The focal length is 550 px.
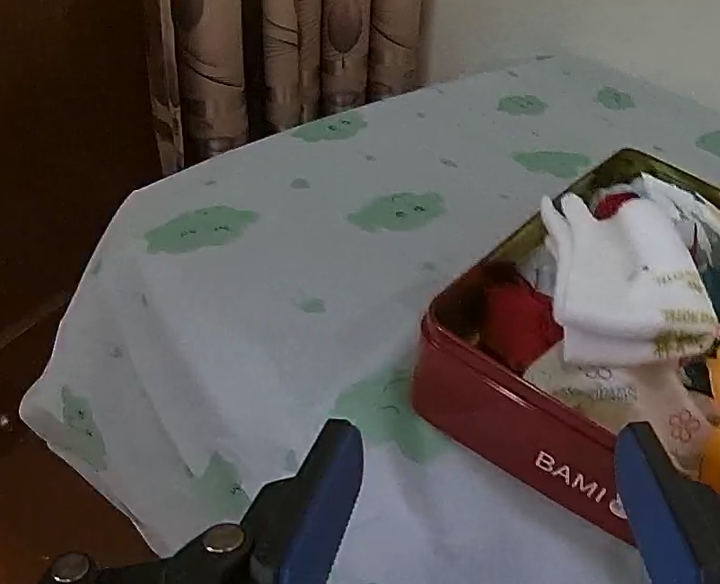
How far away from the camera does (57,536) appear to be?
0.699 m

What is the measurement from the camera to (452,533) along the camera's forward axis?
191 millimetres

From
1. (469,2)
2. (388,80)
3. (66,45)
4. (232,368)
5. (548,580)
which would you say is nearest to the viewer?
(548,580)

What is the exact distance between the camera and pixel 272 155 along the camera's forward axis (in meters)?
0.393

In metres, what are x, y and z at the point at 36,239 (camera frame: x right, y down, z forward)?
(-0.499, -0.072, 0.730)

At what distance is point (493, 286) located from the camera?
250 mm

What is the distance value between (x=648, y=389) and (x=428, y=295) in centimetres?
12.7

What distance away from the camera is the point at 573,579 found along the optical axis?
0.171 m

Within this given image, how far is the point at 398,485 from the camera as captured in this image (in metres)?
0.206

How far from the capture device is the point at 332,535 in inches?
3.81

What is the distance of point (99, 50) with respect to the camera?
65.1 cm

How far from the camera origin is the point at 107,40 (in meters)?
0.650

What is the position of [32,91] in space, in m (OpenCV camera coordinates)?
(-0.462, -0.256, 0.618)

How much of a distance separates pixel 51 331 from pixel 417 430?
79.5 cm

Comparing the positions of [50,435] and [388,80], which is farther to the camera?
[388,80]

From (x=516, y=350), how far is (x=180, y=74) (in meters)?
0.586

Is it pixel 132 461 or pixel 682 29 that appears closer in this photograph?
pixel 132 461

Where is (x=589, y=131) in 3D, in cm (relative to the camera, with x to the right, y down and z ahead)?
(21.0, -15.2, 46.6)

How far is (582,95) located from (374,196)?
0.325 metres

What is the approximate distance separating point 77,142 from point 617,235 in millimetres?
742

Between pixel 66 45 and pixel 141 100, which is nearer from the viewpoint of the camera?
pixel 66 45

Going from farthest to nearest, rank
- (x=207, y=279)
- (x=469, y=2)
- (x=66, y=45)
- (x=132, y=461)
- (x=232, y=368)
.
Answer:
(x=469, y=2) → (x=66, y=45) → (x=132, y=461) → (x=207, y=279) → (x=232, y=368)

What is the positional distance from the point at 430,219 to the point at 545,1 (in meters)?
0.494
